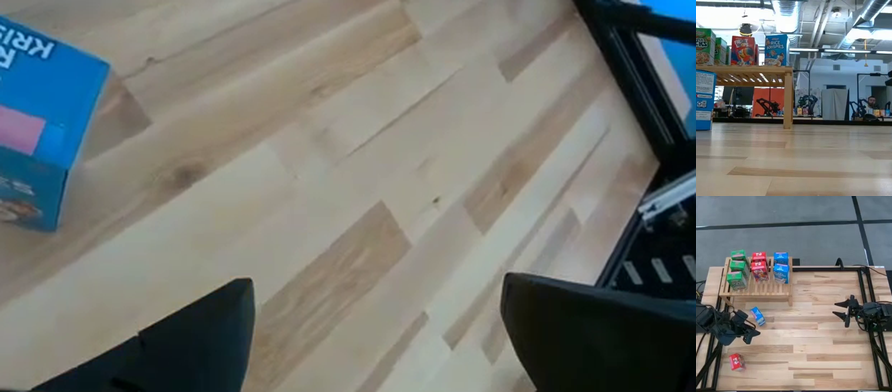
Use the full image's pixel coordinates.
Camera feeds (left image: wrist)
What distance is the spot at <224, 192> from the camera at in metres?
0.307 m

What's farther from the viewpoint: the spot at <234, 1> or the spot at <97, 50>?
The spot at <234, 1>

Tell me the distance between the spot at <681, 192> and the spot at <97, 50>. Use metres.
0.683 m

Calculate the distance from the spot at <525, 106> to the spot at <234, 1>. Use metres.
0.340 m

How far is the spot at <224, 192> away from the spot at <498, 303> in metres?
0.280 m

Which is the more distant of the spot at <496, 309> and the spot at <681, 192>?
The spot at <681, 192>

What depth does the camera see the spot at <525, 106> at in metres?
0.527 m

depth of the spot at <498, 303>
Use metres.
0.438 m

